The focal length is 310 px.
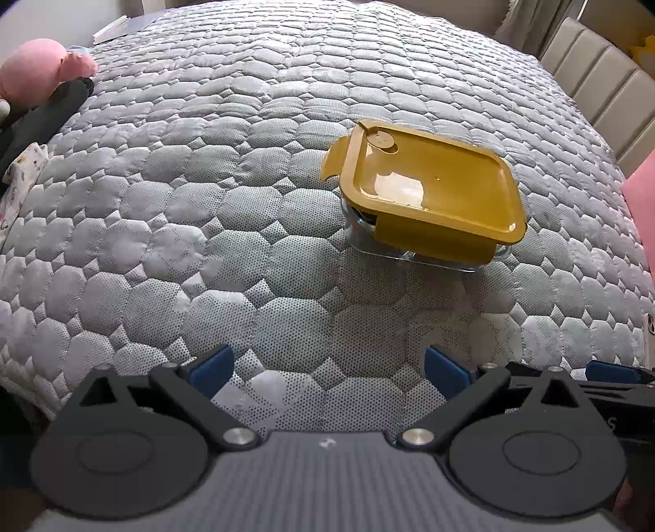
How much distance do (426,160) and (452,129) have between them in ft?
0.727

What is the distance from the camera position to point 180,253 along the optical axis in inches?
11.49

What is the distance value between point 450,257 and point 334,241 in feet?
0.393

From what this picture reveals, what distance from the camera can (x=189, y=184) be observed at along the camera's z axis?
336 mm

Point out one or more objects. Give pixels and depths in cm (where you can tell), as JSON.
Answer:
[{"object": "mustard-yellow clip lid", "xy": [430, 196], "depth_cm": 26.9}, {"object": "grey quilted bed cover", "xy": [204, 204], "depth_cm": 32.4}, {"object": "beige padded headboard", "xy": [593, 82]}, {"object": "pink plush toy", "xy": [37, 73]}]

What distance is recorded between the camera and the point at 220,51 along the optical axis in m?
0.528

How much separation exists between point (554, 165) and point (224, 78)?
0.656 m

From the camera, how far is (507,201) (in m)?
0.267

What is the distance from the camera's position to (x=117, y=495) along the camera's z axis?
34mm

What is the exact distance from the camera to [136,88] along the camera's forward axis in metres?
0.452

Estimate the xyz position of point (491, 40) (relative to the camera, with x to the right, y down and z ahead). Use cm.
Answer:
(67.3, -97.0, 82.9)

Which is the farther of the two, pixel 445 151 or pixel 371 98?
pixel 371 98

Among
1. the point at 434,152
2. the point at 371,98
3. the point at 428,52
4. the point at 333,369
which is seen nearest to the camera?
the point at 333,369

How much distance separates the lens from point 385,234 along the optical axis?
25.6 centimetres

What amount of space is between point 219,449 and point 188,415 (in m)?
0.015

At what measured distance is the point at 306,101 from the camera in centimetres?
43.2

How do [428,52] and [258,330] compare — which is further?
[428,52]

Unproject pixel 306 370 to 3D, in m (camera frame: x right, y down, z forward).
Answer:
(-0.019, 0.081, 0.253)
